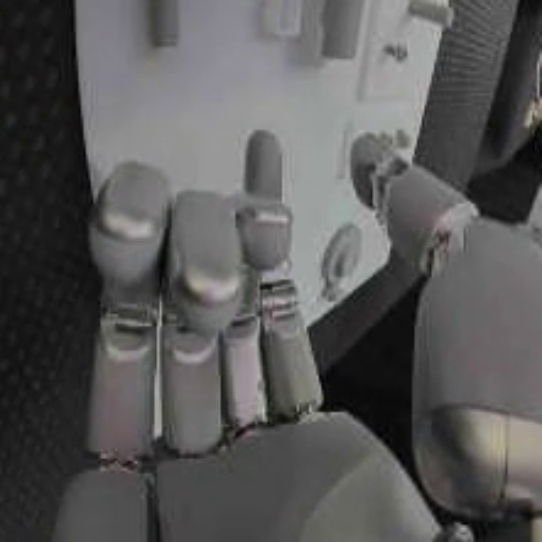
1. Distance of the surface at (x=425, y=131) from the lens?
40.8 centimeters.
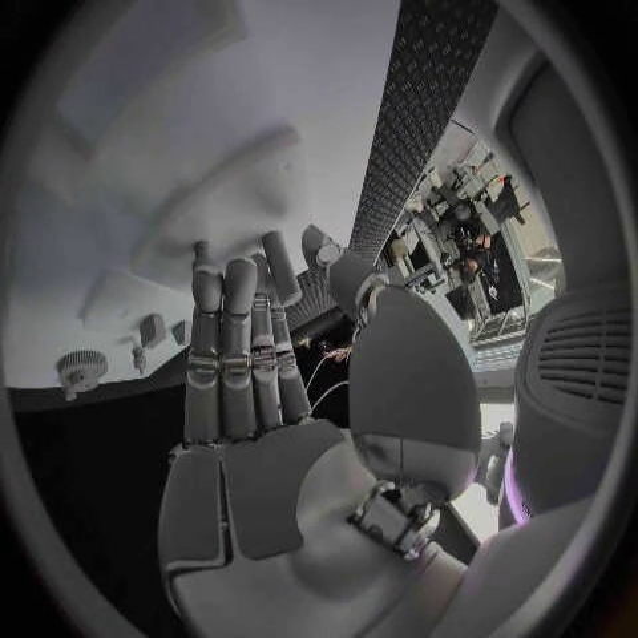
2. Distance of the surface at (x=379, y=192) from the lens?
15.3 centimeters.
